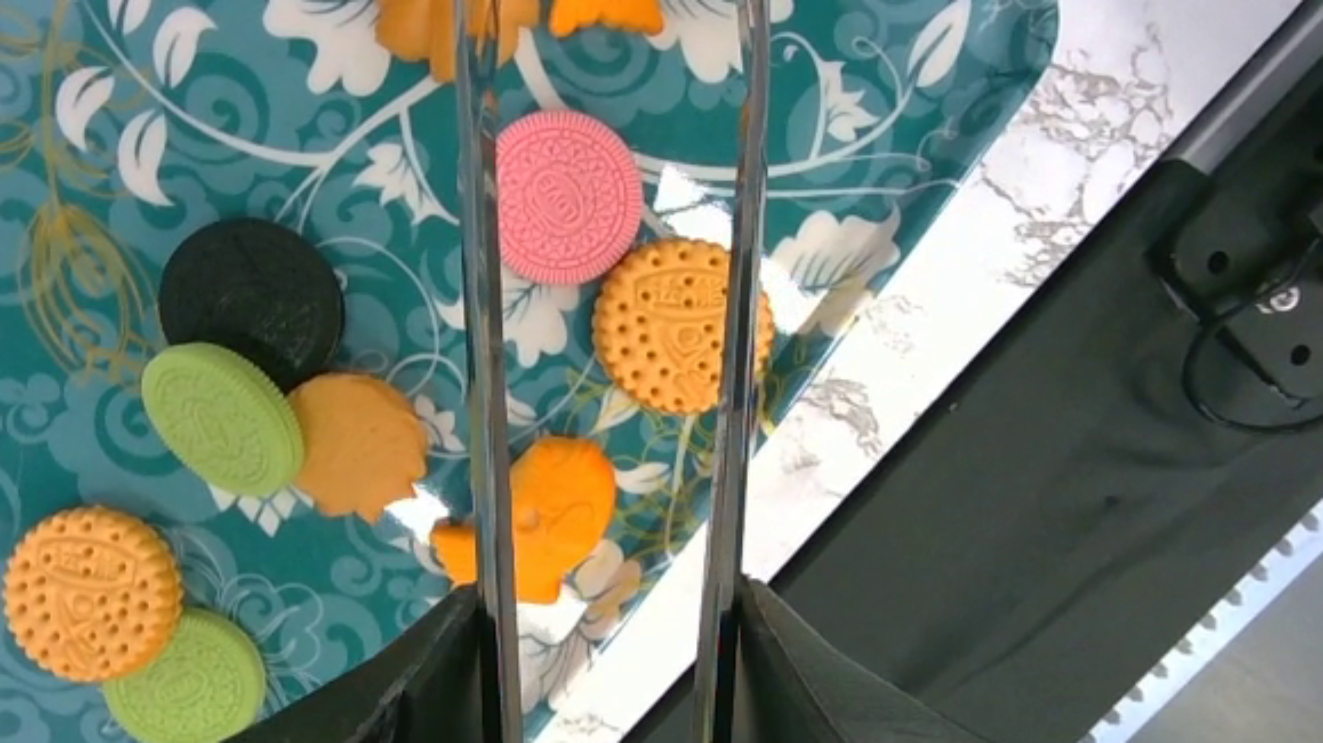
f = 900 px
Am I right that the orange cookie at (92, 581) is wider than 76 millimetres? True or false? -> False
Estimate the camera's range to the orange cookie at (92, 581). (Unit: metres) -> About 0.240 metres
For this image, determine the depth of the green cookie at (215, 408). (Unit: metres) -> About 0.223 metres
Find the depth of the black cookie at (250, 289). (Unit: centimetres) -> About 22.7 centimetres
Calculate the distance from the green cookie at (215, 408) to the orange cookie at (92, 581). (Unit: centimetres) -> About 6.4 centimetres
